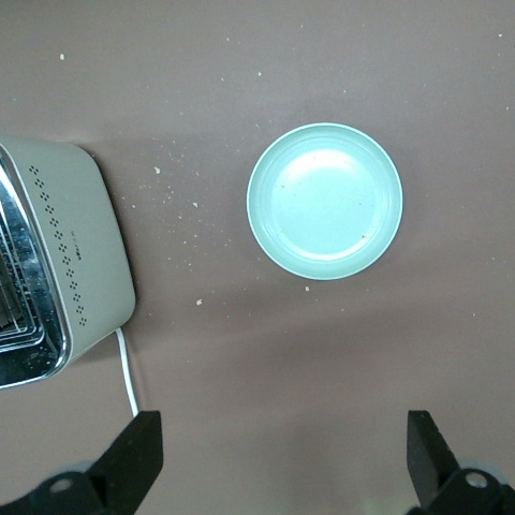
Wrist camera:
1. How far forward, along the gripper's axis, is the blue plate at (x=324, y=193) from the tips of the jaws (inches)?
Around 15.5 in to go.
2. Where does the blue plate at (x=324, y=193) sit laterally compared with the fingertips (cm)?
2.5 cm to the right or so.
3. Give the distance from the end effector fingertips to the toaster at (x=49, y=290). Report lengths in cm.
About 33.2 cm from the toaster at (x=49, y=290).
